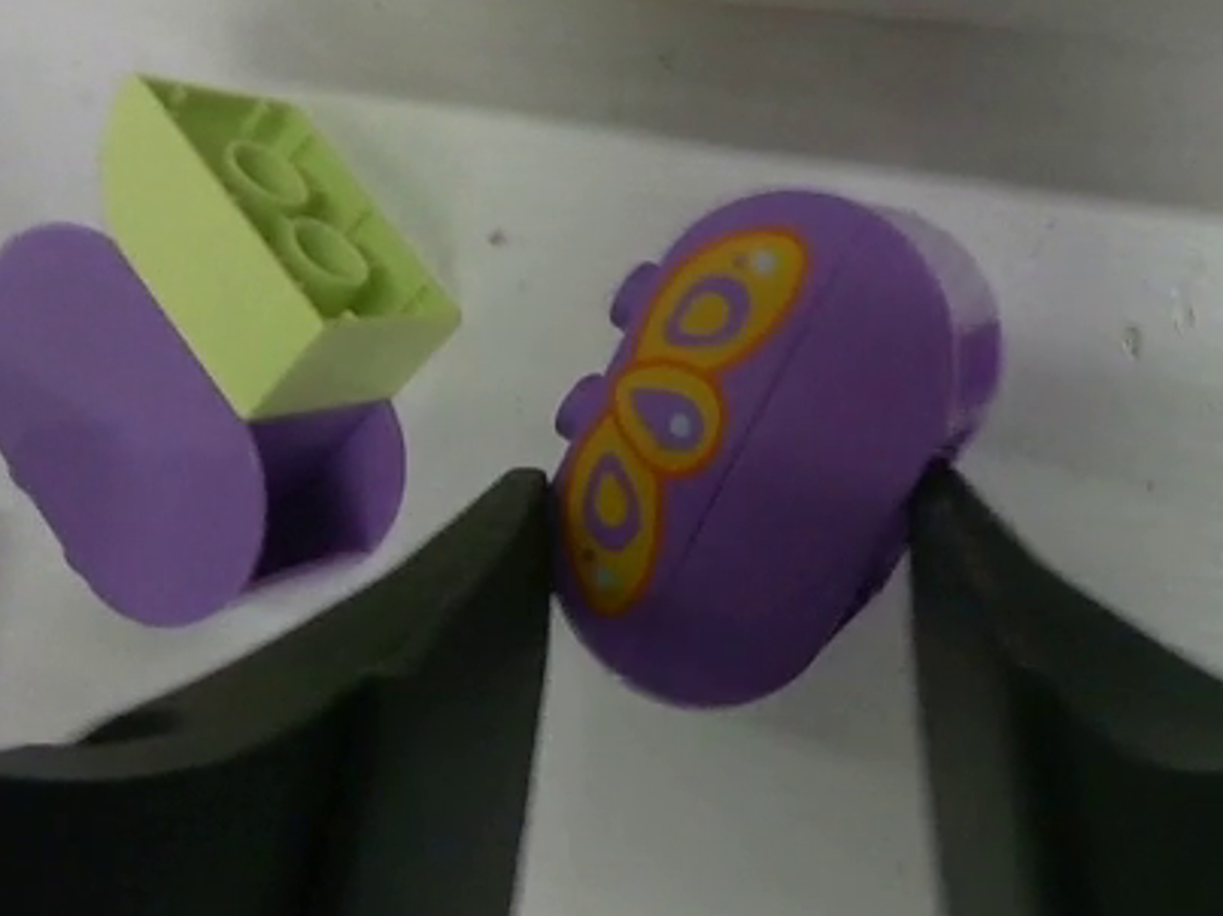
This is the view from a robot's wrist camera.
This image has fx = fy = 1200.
What's the real length of the green block near (247, 229), longest dimension?
A: 87 mm B: 56 mm C: 35 mm
Answer:
B: 56 mm
Hey, which is nearer the camera, the green block near (247, 229) or the rounded purple lego near (808, 356)?
A: the green block B: the rounded purple lego
Answer:
B: the rounded purple lego
